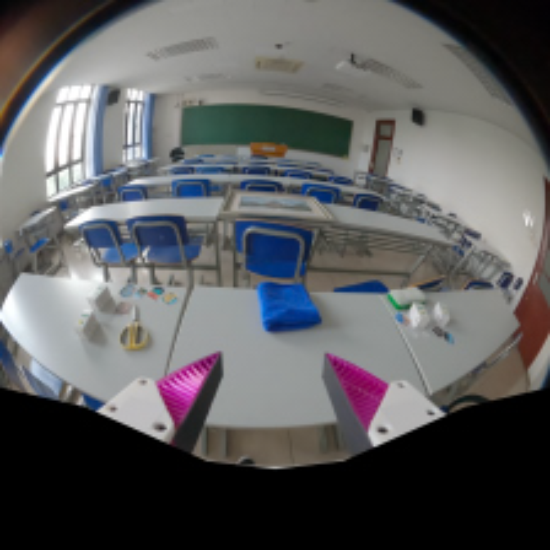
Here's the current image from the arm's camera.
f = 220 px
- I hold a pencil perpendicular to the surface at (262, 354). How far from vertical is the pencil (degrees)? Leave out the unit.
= 0
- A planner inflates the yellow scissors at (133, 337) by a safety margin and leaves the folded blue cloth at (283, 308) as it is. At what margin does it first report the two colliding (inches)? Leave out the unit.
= 11.1
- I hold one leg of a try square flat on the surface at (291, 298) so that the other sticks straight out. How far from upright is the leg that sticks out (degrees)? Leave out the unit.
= 6
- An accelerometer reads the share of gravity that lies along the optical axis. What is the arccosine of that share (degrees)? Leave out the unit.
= 55
